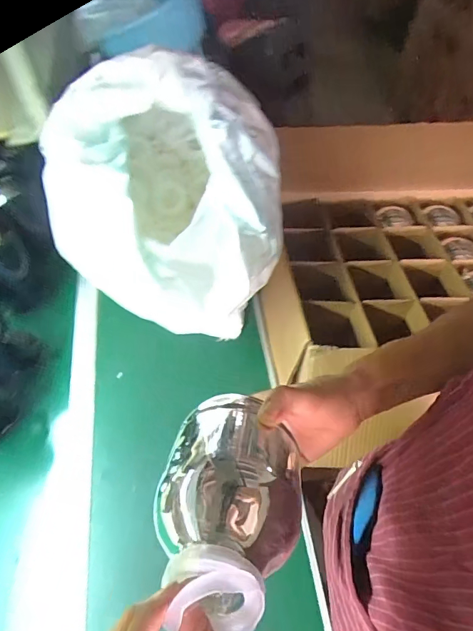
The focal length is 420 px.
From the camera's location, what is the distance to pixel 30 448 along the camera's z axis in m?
0.72

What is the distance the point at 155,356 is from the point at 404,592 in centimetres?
56.1

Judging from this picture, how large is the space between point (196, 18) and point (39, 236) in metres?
0.83

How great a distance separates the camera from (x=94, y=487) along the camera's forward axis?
0.66 metres

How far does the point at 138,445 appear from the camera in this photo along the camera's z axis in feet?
2.38

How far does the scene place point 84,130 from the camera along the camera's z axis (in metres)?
0.61

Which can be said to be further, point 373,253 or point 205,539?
point 373,253

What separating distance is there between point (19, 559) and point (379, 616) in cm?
56.4

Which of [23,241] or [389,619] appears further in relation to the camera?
[23,241]

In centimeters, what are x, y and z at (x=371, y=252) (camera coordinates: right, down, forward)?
(28.0, -13.1, 86.4)

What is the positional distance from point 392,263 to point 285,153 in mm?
331

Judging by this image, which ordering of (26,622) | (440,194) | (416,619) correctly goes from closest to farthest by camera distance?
(416,619), (26,622), (440,194)

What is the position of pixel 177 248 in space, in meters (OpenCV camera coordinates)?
(-0.088, -0.101, 0.625)

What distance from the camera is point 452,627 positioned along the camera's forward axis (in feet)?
0.86

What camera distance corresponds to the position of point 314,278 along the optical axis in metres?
0.78

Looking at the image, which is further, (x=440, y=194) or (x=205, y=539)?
(x=440, y=194)

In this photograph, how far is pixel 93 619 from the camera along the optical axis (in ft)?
1.79

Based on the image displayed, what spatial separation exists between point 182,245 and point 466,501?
0.48 m

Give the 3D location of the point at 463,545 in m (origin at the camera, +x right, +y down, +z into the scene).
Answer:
(0.148, 0.150, 0.271)

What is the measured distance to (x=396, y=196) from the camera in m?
0.91

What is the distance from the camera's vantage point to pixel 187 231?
1.985 feet

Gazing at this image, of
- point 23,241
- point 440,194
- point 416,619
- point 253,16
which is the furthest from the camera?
point 253,16

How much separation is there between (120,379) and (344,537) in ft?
1.53
